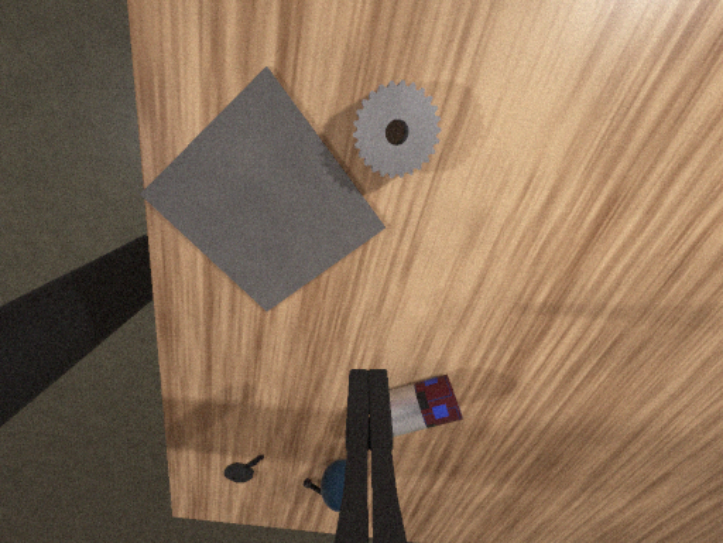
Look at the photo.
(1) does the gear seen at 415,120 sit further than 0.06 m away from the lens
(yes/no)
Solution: Yes
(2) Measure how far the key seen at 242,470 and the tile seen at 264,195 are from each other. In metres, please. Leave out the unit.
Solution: 0.273
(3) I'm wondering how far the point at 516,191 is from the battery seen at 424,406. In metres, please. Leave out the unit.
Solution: 0.158
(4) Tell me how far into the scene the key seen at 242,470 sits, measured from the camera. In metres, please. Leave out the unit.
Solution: 0.284
